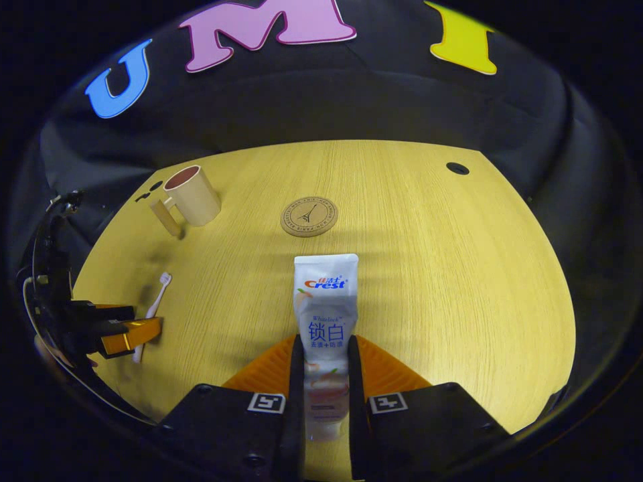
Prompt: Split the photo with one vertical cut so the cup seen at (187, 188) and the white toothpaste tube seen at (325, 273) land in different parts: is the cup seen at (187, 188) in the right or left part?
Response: Left.

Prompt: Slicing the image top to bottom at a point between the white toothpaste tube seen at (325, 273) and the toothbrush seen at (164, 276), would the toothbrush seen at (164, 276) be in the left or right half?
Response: Left.

